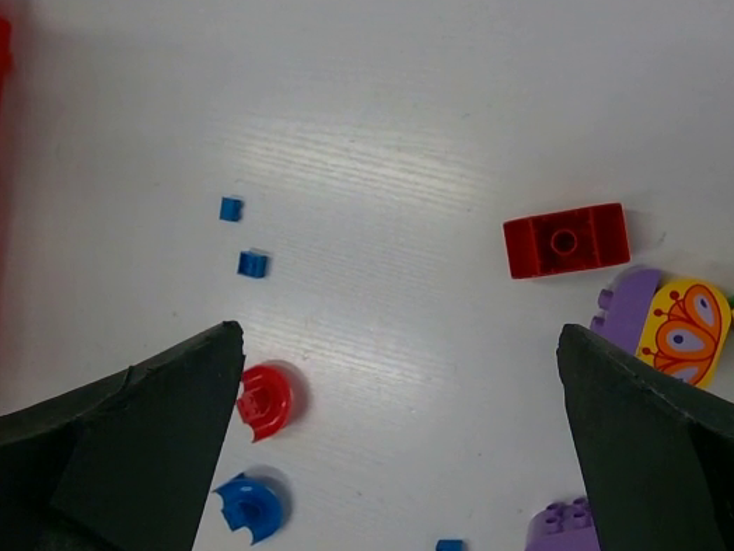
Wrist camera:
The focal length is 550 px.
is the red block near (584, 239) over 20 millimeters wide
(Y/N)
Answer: Y
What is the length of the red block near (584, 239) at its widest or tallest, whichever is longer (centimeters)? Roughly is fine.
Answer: around 6 centimeters
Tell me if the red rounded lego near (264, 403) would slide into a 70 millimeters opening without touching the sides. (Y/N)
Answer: Y
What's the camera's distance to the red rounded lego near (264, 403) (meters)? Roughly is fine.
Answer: around 0.37 meters
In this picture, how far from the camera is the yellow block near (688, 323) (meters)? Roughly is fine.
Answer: around 0.28 meters
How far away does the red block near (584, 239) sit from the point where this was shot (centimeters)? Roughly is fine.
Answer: around 28 centimeters
